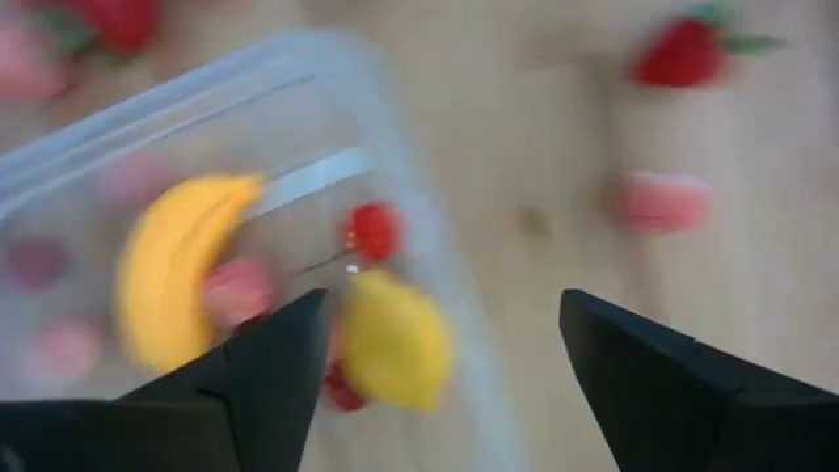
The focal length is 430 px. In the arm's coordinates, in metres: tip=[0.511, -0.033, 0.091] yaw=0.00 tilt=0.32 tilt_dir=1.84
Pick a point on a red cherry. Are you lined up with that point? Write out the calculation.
Red cherry: at (374, 237)
Spot straight below the gripper: (459, 263)
Error right in the image ≈ -0.036 m
Error up in the image ≈ 0.014 m
Image right, in the arm's axes = (cos(yaw), sin(yaw)) = (cos(0.00), sin(0.00)) = (1.000, 0.000)
Image up, in the arm's axes = (-sin(yaw), cos(yaw)) = (0.000, 1.000)
Move = error right * image right + error up * image up = -0.036 * (1.000, 0.000) + 0.014 * (0.000, 1.000) = (-0.036, 0.014) m
Target = tip + move = (0.511, -0.033) + (-0.036, 0.014) = (0.475, -0.019) m
Length of the move = sqrt((-0.036)^2 + 0.014^2) = 0.039 m
Lined up (within 0.02 m)? 0.039 >= 0.02, so no
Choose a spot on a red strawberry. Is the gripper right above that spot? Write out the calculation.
Red strawberry: at (683, 63)
Spot straight below the gripper: (459, 263)
Error right in the image ≈ 0.092 m
Error up in the image ≈ 0.086 m
Image right, in the arm's axes = (cos(yaw), sin(yaw)) = (cos(0.00), sin(0.00)) = (1.000, 0.000)
Image up, in the arm's axes = (-sin(yaw), cos(yaw)) = (0.000, 1.000)
Move = error right * image right + error up * image up = 0.092 * (1.000, 0.000) + 0.086 * (0.000, 1.000) = (0.092, 0.086) m
Target = tip + move = (0.511, -0.033) + (0.092, 0.086) = (0.603, 0.053) m
Length of the move = sqrt(0.092^2 + 0.086^2) = 0.126 m
Lined up (within 0.02 m)? 0.126 >= 0.02, so no
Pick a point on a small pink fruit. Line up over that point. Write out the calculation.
Small pink fruit: at (237, 283)
Spot straight below the gripper: (459, 263)
Error right in the image ≈ -0.098 m
Error up in the image ≈ -0.007 m
Image right, in the arm's axes = (cos(yaw), sin(yaw)) = (cos(0.00), sin(0.00)) = (1.000, 0.000)
Image up, in the arm's axes = (-sin(yaw), cos(yaw)) = (0.000, 1.000)
Move = error right * image right + error up * image up = -0.098 * (1.000, 0.000) + (-0.007) * (0.000, 1.000) = (-0.098, -0.007) m
Target = tip + move = (0.511, -0.033) + (-0.098, -0.007) = (0.413, -0.040) m
Length of the move = sqrt((-0.098)^2 + (-0.007)^2) = 0.098 m
Already lined up (within 0.02 m)? 0.098 >= 0.02, so no
